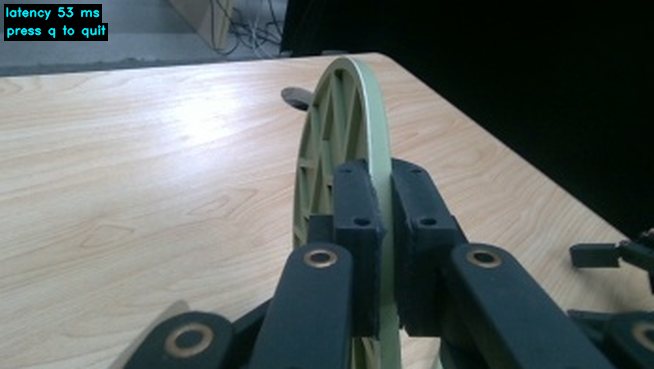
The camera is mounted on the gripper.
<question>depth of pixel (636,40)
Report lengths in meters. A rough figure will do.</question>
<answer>0.75 meters</answer>
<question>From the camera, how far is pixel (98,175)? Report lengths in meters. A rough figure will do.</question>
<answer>0.29 meters</answer>
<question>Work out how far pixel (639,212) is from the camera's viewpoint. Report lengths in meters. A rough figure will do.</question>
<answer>0.80 meters</answer>
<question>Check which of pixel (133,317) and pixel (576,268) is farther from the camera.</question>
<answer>pixel (576,268)</answer>
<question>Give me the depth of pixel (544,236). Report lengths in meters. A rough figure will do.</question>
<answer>0.43 meters</answer>
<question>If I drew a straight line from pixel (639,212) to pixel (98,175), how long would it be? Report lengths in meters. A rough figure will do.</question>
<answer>0.95 meters</answer>
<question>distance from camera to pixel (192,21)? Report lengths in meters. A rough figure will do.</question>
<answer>1.70 meters</answer>
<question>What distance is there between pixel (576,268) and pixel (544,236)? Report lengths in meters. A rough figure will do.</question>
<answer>0.04 meters</answer>
